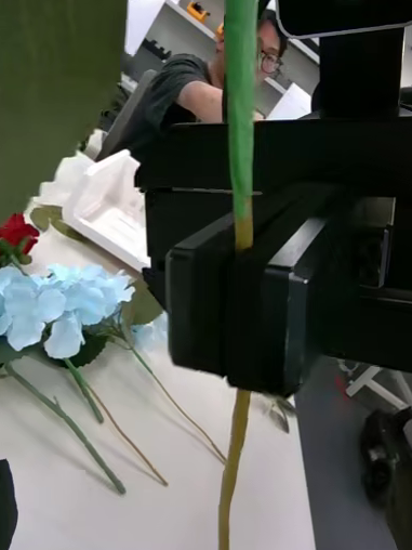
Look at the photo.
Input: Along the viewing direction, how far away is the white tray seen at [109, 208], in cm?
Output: Approx. 92.4 centimeters
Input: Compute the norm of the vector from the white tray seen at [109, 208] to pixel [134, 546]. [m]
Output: Approx. 0.679 meters
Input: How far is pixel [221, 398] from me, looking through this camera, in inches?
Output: Approx. 25.5 inches
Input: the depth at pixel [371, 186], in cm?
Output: Approx. 10.8 centimeters
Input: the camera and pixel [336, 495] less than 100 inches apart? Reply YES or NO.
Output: YES
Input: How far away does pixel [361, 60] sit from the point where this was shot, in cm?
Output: Approx. 13.6 centimeters
